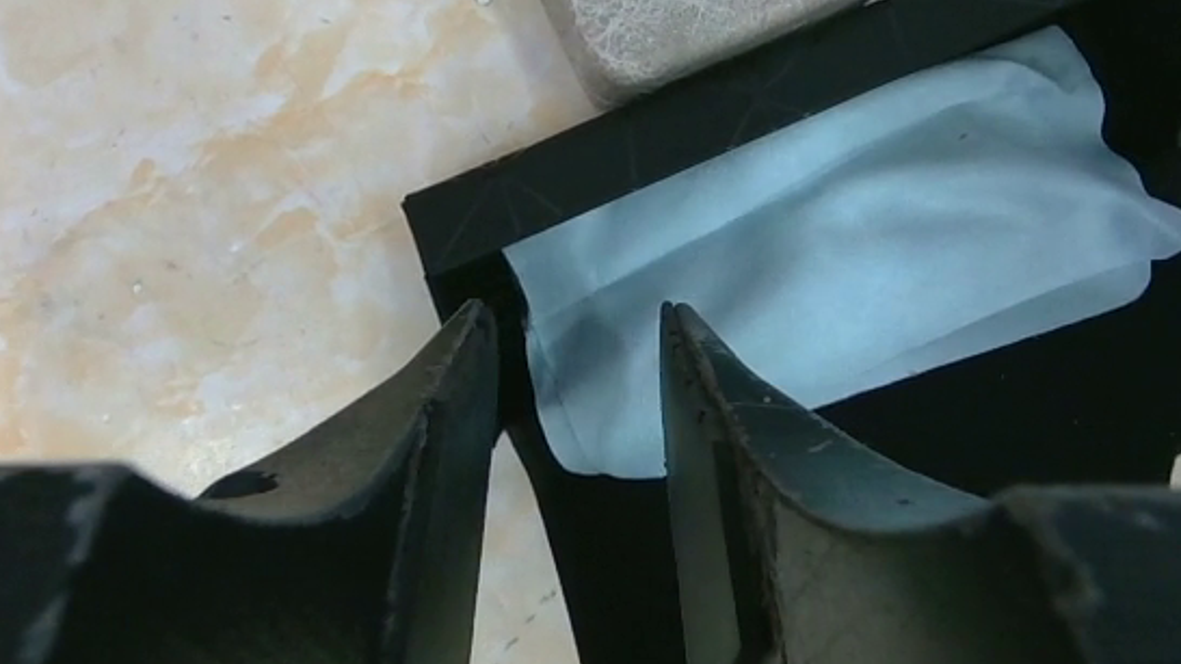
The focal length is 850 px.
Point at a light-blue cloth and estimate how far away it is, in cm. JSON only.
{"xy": [948, 217], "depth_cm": 17.6}
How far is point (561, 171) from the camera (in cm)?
16.2
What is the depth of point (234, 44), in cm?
19.5
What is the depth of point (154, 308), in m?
0.188
